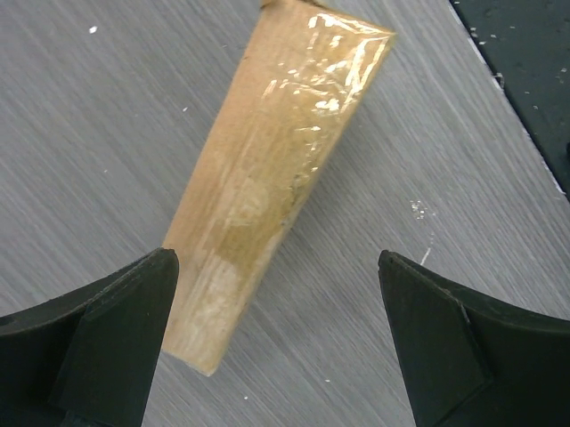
Prompt: What's the distance from my viewpoint to the point at [105, 36] in m? Round it.
Response: 0.23 m

Prompt: Does the point at [399, 277] sit beyond the 0.3 m mark from the camera? Reply YES or NO.
Response: NO

Prompt: Could you estimate how far the point at [486, 254] is from the camera in m? Round it.
Response: 0.25 m

Prompt: What depth would a depth sensor at the camera report for the point at [464, 115] in m? Round it.
Response: 0.22 m

Prompt: What's the z-distance of the point at [102, 195] from the camera in m? Round it.
Response: 0.26 m

Prompt: what depth is the point at [515, 32] at
[m] Round it.
Response: 0.21 m

Prompt: Is the point at [105, 348] less than 0.04 m out from the lens? Reply YES or NO.
Response: NO

Prompt: The point at [105, 348] from the point at [399, 277], distance in m? Round it.
Response: 0.09 m

